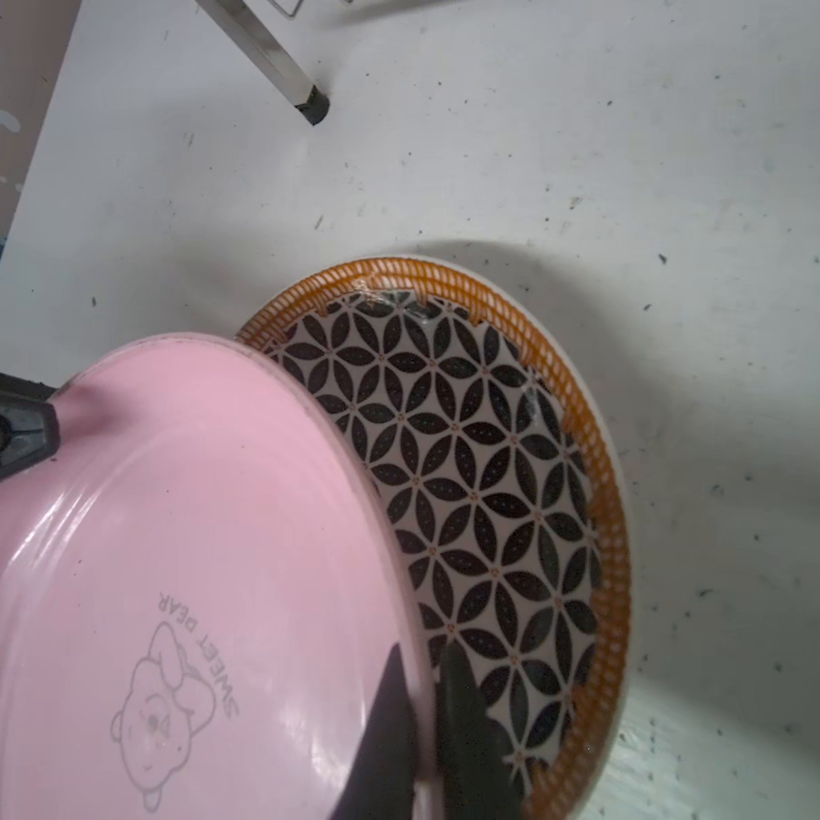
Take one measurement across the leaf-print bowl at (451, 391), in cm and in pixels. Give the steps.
True size ≈ 15.9 cm
Edges: (352, 262), (619, 709)
Size in the image = √((619 - 352)² + (709 - 262)²) = 521 px
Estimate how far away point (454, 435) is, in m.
0.181
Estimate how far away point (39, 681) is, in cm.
15.6
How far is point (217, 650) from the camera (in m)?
0.131
